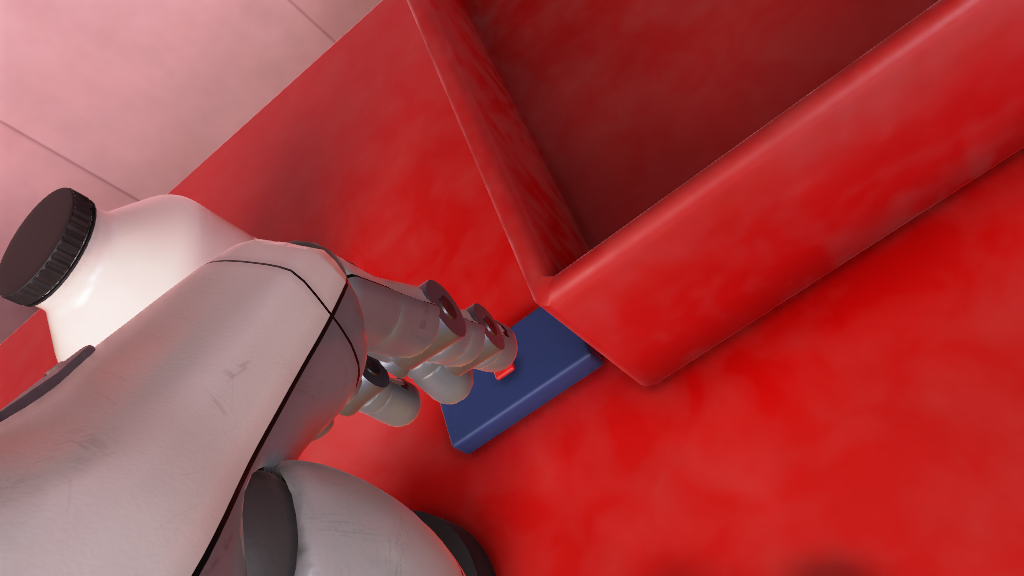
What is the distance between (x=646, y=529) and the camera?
46.1cm

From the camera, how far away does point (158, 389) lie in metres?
0.093

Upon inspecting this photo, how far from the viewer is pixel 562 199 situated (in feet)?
1.939

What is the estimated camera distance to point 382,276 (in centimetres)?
70.6

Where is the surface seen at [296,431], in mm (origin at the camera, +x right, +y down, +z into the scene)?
(-29, 20, 108)

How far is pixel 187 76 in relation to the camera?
139.0 centimetres

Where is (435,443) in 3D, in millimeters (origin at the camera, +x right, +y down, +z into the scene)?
(-56, 115, 583)

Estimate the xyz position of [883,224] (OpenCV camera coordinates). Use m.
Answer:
(0.208, -0.036, 0.444)

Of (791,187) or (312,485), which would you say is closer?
(312,485)

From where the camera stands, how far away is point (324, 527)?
9.4 centimetres

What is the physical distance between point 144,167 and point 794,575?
1.422m

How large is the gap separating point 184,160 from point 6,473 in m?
1.564

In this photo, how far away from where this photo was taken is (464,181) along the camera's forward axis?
2.295ft

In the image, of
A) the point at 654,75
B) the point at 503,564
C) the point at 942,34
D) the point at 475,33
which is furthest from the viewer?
the point at 475,33

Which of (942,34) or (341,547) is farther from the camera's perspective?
(942,34)

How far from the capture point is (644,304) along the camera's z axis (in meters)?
0.433

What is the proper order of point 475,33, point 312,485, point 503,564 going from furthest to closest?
point 475,33 → point 503,564 → point 312,485

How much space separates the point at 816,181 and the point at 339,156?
21.98 inches

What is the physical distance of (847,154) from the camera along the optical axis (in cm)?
39.3

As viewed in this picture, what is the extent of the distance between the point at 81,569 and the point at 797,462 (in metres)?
0.413

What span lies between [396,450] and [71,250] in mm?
284

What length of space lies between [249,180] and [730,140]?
0.604m

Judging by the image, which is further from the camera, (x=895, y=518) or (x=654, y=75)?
(x=654, y=75)
